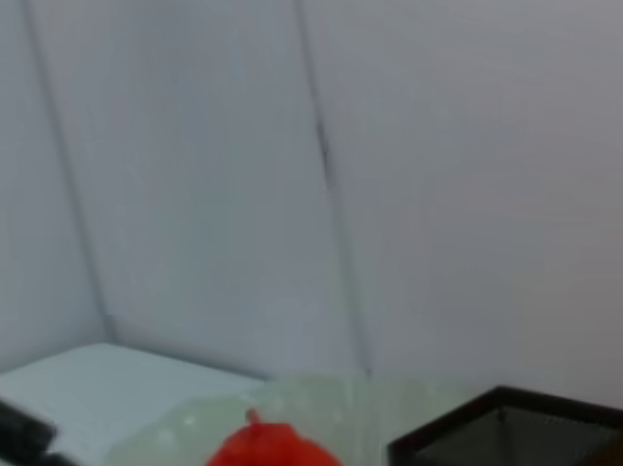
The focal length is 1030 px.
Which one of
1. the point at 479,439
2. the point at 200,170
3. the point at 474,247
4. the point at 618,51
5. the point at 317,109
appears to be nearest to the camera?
the point at 479,439

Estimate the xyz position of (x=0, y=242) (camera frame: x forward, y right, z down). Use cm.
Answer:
(96.8, -28.7, 0.9)

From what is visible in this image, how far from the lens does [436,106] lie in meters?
0.606

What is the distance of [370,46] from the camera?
2.081 ft

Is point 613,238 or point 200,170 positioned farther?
point 200,170

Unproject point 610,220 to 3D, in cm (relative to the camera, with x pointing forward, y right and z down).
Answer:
(53.7, 15.6, -0.7)

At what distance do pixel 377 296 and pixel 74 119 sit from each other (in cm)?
40.0

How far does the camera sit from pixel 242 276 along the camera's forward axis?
82.2 centimetres

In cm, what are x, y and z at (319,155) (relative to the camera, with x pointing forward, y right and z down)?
(70.2, 0.5, -5.3)

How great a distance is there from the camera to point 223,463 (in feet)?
1.722

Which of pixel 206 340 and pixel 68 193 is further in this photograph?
pixel 68 193

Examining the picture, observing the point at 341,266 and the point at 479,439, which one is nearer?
the point at 479,439

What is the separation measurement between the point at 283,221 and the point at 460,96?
0.211m

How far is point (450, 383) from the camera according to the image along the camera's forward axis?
66.6 centimetres

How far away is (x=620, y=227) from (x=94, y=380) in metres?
0.521

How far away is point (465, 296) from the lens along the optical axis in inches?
24.96

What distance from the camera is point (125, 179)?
3.028 ft

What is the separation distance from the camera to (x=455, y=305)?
2.108 feet

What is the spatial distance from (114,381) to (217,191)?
0.202m

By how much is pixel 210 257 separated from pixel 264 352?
3.62 inches

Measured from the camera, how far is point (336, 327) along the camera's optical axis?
746 millimetres

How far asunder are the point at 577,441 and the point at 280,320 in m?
0.415

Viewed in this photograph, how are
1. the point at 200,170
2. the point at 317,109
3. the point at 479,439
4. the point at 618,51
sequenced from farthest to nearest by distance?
the point at 200,170, the point at 317,109, the point at 618,51, the point at 479,439
